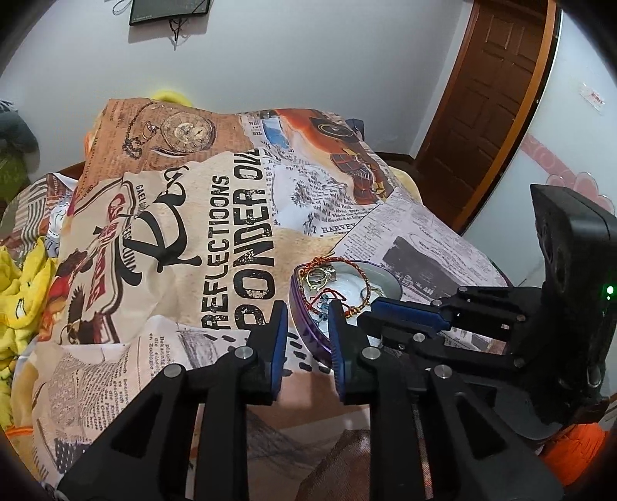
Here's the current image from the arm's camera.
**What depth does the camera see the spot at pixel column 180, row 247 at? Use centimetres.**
Approximately 21 cm.

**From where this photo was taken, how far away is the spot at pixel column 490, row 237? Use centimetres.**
Approximately 100 cm.

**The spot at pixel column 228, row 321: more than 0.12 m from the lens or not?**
Yes.

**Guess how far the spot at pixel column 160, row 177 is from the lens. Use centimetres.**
Approximately 34 cm.

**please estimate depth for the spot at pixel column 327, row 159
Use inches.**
Approximately 20 in.

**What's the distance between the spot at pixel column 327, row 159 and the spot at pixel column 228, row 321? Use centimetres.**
Approximately 44 cm.

